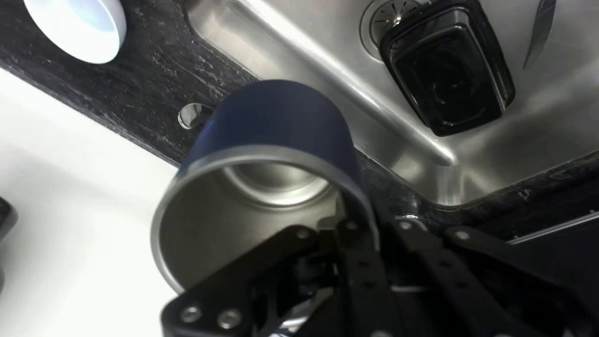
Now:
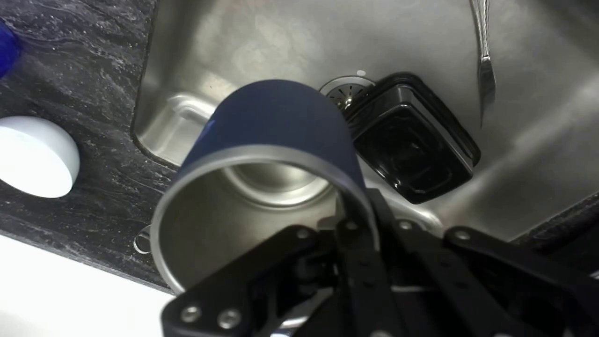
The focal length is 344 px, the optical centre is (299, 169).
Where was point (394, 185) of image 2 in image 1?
[422, 116]
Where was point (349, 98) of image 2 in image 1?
[398, 16]
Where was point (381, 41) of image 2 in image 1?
out of view
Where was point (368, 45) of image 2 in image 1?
out of view
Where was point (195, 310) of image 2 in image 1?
on the gripper
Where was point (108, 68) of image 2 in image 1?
out of view
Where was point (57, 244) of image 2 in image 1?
[96, 110]
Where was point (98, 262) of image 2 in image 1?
[133, 136]
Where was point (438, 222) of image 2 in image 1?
[455, 159]
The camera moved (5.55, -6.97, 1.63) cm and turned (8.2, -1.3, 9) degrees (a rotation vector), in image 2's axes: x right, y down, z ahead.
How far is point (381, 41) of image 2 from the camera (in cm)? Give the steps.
Match in image 1: out of view, so can't triangulate
Estimated depth ~ 45.4 cm
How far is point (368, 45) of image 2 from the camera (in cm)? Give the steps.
Match in image 1: out of view, so can't triangulate
Estimated depth ~ 46.0 cm
